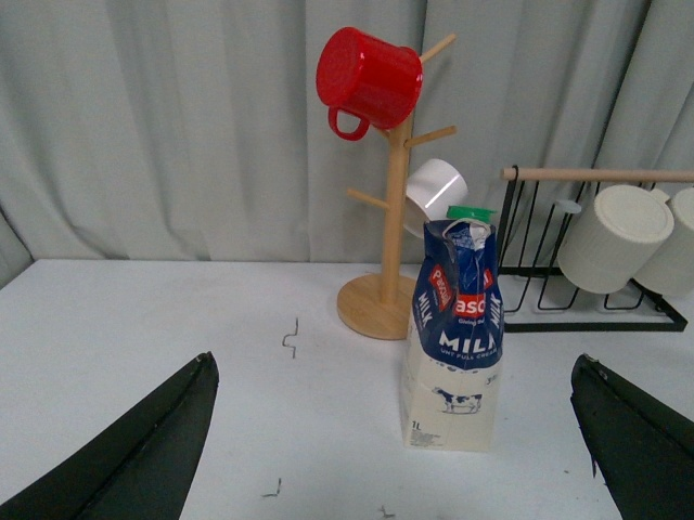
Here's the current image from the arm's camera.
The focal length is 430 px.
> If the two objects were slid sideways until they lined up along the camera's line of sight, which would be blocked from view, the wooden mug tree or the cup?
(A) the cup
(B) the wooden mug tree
B
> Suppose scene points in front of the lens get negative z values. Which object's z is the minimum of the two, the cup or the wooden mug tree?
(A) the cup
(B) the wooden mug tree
B
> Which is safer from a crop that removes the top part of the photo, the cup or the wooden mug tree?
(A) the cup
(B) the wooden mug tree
B
